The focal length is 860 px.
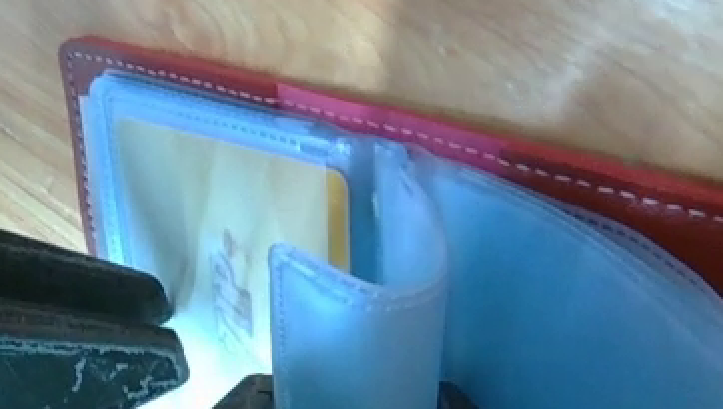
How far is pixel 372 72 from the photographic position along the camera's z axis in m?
0.136

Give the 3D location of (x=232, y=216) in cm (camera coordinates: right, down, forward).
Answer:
(-2.3, 0.2, 15.7)

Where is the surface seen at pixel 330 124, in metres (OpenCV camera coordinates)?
(-0.005, -0.013, 0.143)

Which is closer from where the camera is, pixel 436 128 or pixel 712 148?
pixel 712 148

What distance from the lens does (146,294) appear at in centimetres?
16.5

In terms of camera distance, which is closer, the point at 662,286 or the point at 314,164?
the point at 662,286

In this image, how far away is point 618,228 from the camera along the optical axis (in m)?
0.116

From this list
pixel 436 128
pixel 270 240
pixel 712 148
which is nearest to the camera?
pixel 712 148

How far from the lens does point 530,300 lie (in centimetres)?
12.2

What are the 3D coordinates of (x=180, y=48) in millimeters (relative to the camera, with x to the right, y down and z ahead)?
(-33, -28, 160)

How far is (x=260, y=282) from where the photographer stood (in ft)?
0.513

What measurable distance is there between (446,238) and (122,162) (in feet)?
0.253

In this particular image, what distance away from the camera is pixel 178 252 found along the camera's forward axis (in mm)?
171

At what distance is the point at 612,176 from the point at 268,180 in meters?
0.060

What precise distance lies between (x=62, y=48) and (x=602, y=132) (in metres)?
0.117

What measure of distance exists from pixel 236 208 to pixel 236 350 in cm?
3.0

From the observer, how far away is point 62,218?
0.679 feet

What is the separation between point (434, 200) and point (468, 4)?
0.094 ft

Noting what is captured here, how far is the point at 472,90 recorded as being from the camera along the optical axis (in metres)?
0.126

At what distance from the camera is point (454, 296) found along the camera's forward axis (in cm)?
13.1

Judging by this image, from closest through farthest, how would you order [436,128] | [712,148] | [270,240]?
[712,148] → [436,128] → [270,240]

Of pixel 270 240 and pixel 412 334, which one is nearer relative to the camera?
pixel 412 334
